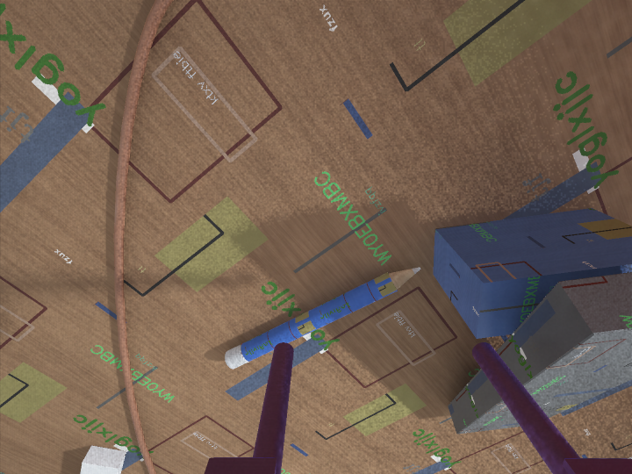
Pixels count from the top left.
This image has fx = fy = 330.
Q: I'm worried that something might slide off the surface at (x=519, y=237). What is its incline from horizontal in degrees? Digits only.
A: 90
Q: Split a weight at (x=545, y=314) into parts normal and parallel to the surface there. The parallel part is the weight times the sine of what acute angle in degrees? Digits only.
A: 90
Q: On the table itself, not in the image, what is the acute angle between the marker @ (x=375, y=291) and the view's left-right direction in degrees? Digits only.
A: 30
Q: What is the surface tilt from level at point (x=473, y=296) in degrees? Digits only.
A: 90
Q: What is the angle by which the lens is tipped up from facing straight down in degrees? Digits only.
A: 26
